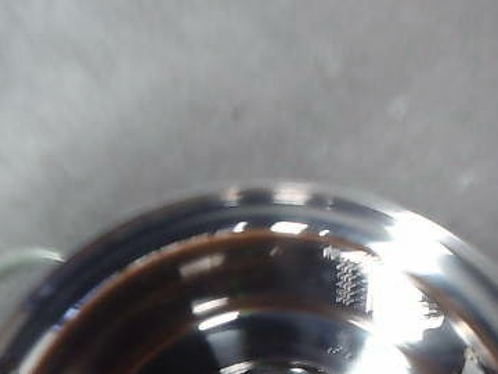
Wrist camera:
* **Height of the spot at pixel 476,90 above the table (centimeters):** 0
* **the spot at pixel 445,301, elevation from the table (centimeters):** 13
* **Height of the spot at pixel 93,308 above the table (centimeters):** 13
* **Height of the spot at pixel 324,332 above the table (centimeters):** 7
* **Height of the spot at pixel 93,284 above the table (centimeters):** 13
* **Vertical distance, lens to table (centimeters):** 36
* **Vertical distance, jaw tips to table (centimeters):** 23
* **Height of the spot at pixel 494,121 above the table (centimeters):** 0
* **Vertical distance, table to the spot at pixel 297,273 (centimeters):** 11
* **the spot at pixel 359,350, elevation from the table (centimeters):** 7
